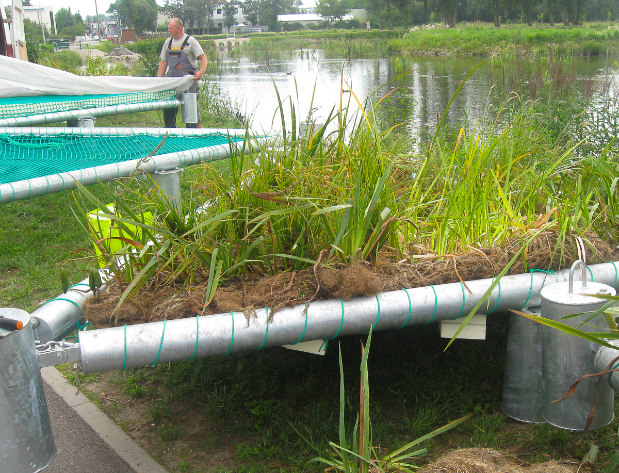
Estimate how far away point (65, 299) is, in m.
2.213
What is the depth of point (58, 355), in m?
1.849
